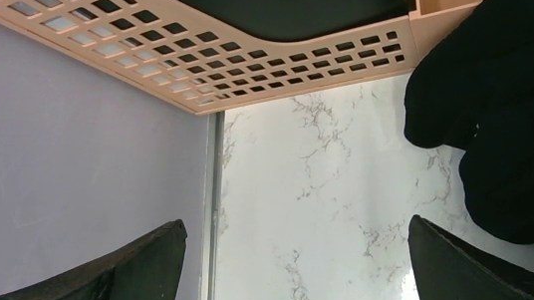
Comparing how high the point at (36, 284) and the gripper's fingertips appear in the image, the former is lower.
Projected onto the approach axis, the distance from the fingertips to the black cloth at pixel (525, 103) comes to 0.159 m.
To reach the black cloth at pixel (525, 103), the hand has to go right.
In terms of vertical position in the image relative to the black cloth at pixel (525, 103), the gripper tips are further down.
